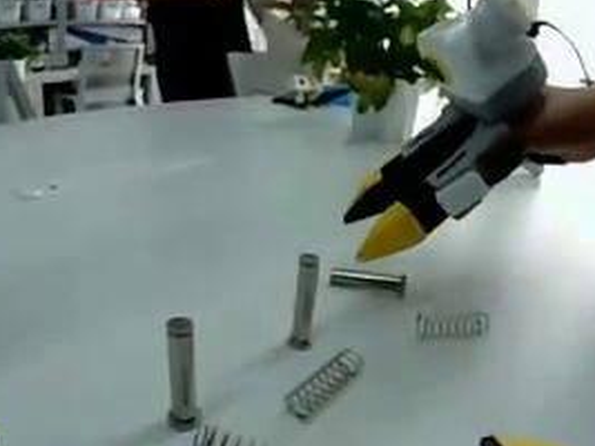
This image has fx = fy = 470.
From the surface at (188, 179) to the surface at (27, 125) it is 61.3 cm.
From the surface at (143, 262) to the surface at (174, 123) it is 70.1 cm.
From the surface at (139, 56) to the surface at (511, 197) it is 297.3 cm.
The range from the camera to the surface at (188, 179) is 60.0 cm.
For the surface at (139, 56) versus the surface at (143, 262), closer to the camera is the surface at (143, 262).
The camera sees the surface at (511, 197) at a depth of 63.4 cm.
